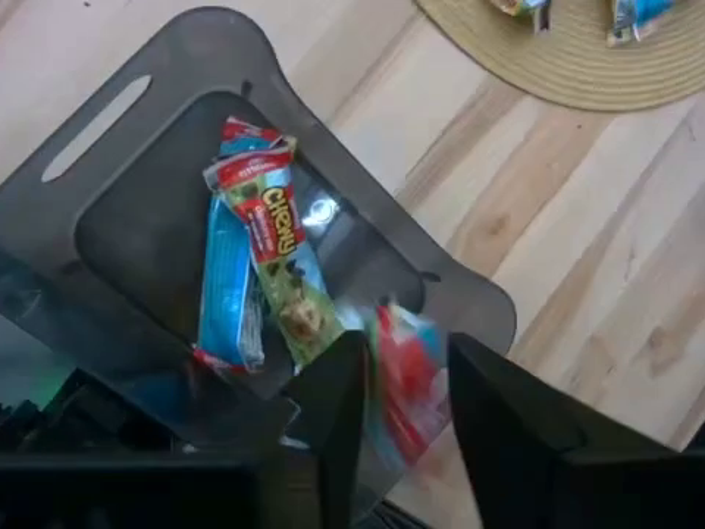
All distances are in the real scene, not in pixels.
**Question:** How long would a straight line from the spot at pixel (260, 418) to the spot at pixel (342, 466) be? Reply in plain English.
**Answer:** The straight-line distance between the spot at pixel (260, 418) and the spot at pixel (342, 466) is 16 millimetres.

**Question:** depth from camera for the spot at pixel (435, 196)
Reply in plain English.
**Answer:** In this image, the depth of the spot at pixel (435, 196) is roughly 277 millimetres.

**Question:** Tell me the distance between the camera and the spot at pixel (342, 466). Reply in plain English.
**Answer:** Along the camera's viewing axis, the spot at pixel (342, 466) is 72 millimetres out.

